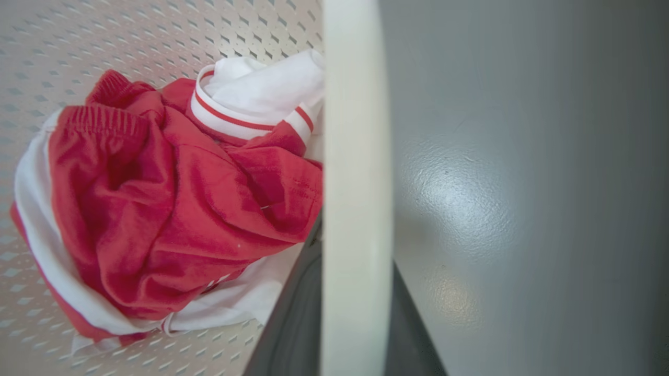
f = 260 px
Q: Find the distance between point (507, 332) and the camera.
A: approx. 17.2 centimetres
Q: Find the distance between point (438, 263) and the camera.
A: approx. 18.1 centimetres
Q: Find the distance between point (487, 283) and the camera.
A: approx. 17.4 centimetres
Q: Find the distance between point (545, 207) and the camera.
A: approx. 16.5 centimetres
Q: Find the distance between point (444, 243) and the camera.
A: approx. 18.1 centimetres
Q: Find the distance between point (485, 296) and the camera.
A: approx. 17.5 centimetres
